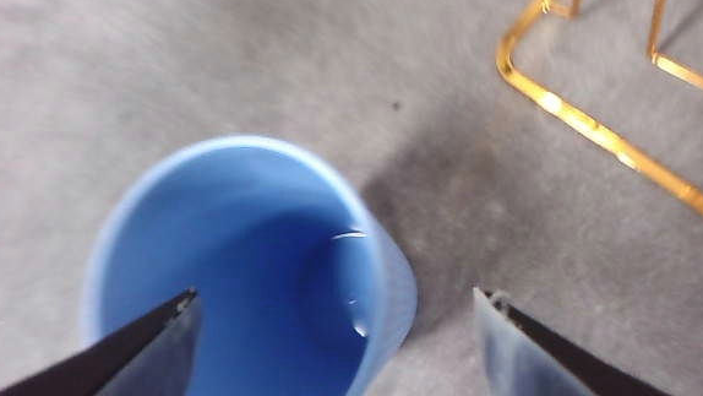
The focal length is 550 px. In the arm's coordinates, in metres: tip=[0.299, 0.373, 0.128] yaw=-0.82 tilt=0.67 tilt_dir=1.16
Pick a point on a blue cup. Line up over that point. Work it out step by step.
Blue cup: pixel (249, 221)
Spot straight below the gripper: (381, 331)
Gap right in the picture ≈ -0.052 m
Gap up in the picture ≈ 0.036 m
Picture right, in the arm's axes = (cos(yaw), sin(yaw)) = (cos(-0.82), sin(-0.82)) = (0.682, -0.731)
Picture up, in the arm's axes = (-sin(yaw), cos(yaw)) = (0.731, 0.682)
Move = gap right × picture right + gap up × picture up = -0.052 × (0.682, -0.731) + 0.036 × (0.731, 0.682) = (-0.009, 0.063) m
Goal = tip + move = (0.299, 0.373) + (-0.009, 0.063) = (0.290, 0.436) m
Length of the move = √((-0.009)² + 0.063²) = 0.064 m
Lined up before moving (within 0.02 m)? 0.064 ≥ 0.02, so no
